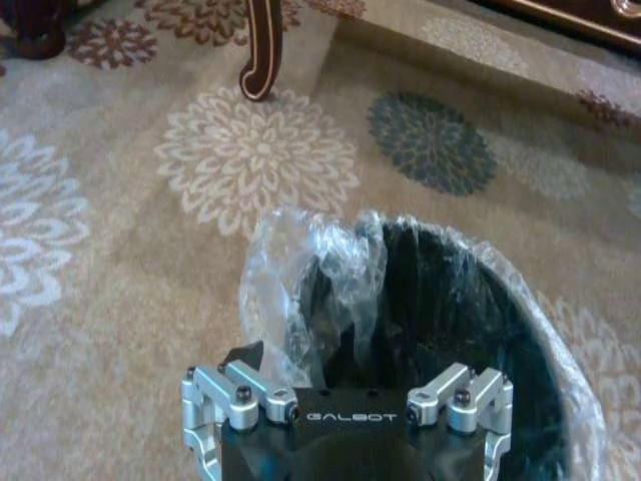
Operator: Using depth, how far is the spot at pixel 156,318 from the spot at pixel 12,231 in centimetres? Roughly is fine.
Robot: approximately 27 cm
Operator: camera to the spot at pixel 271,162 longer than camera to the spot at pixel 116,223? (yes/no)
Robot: yes
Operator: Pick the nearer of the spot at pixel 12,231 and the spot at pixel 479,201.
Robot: the spot at pixel 12,231
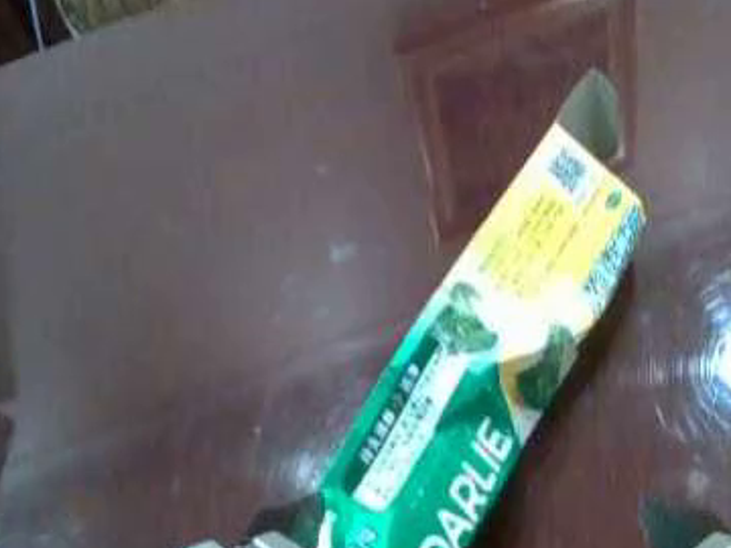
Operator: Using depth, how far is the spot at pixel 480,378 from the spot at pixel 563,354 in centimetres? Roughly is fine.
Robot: approximately 4 cm
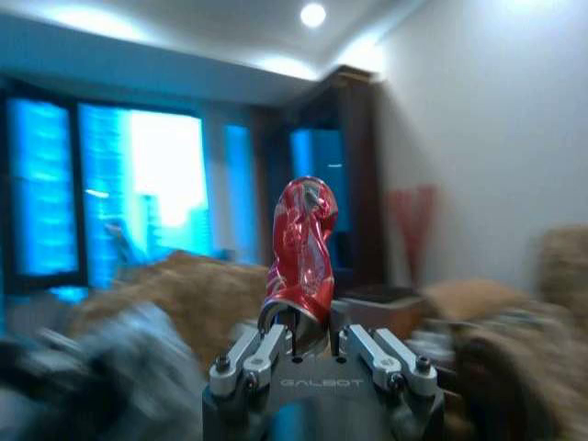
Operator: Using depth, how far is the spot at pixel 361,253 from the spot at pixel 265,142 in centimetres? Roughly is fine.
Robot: approximately 163 cm
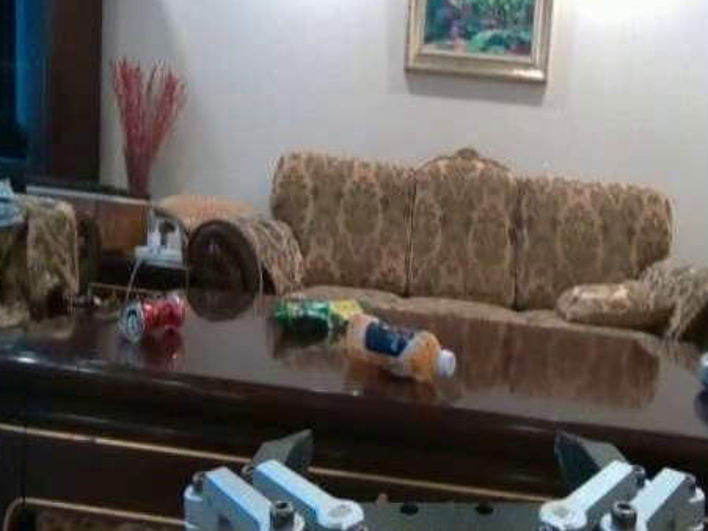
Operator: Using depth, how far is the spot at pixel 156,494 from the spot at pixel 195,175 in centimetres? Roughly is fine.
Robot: approximately 239 cm
